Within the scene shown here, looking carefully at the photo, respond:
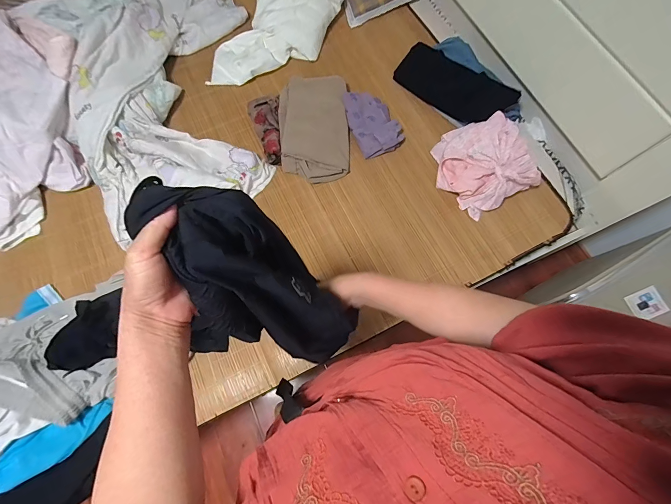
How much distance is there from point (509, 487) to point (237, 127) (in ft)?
3.621

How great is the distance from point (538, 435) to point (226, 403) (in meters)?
0.781

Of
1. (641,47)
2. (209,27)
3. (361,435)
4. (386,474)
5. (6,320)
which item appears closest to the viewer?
(386,474)

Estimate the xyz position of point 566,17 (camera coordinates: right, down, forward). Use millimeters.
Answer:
(599, -608, 846)

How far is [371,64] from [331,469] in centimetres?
120.1

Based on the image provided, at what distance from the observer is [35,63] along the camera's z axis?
936mm

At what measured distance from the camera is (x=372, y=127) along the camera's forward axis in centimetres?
102.7

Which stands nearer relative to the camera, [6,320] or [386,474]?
[386,474]

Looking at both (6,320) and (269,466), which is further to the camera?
(6,320)

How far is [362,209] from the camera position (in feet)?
3.221

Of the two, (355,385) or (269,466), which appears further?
(355,385)

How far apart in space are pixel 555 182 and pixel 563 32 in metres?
0.405

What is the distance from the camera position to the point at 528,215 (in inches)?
37.81

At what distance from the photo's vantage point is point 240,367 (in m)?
0.835

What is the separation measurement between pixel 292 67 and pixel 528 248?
0.957 meters

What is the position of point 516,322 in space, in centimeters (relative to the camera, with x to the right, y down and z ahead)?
(18.2, 7.1, 32.9)

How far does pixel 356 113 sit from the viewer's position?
1037 mm

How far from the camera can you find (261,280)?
34.9 centimetres

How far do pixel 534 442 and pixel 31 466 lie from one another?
102.2 cm

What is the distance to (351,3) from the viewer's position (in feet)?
3.822

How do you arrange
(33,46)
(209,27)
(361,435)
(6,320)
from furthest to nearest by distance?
(209,27) > (33,46) > (6,320) > (361,435)

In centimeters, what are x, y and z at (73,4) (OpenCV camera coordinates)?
(-85.4, -80.6, 106.1)

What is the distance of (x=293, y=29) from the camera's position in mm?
1086
